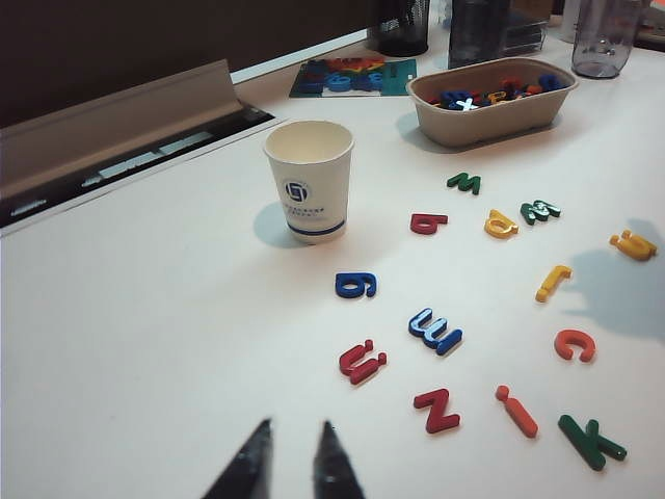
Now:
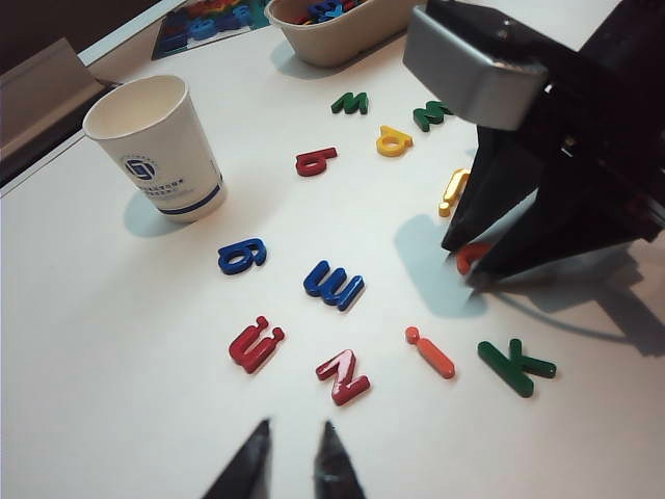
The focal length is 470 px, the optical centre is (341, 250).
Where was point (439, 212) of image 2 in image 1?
[536, 297]
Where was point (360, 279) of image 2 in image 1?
[459, 332]
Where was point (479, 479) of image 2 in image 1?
out of view
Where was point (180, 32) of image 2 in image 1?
[318, 81]
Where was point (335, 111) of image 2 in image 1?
[449, 185]
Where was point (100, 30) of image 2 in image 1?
[251, 60]
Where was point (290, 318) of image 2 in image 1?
[392, 348]
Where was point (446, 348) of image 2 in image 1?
[530, 412]
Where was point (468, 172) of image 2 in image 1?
[568, 269]
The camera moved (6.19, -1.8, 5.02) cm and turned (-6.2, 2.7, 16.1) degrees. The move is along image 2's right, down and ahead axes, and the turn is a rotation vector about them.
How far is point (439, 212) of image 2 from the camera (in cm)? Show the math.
In image 1: (536, 297)
Lens distortion: small
Corrected for the turn = (536, 297) rotated by (6.2, -2.7, -16.1) degrees = (509, 194)
Shift in x = 509 - 439 = 70 px
Pixels from centre = 509 - 341 = 168 px
Depth = (focal length × move right - pixels from centre × move ahead) / shift = (470 × 6.19 - 168 × 5.02) / 70 = (2909.3 - 843.36) / 70 = 2065.94 / 70 = 29.5 cm
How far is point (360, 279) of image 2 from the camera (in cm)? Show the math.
In image 1: (459, 332)
Lens distortion: small
Corrected for the turn = (459, 332) rotated by (6.2, -2.7, -16.1) degrees = (446, 248)
Shift in x = 446 - 360 = 86 px
Pixels from centre = 446 - 341 = 105 px
Depth = (focal length × move right - pixels from centre × move ahead) / shift = (470 × 6.19 - 105 × 5.02) / 86 = (2909.3 - 527.1) / 86 = 2382.2 / 86 = 27.7 cm
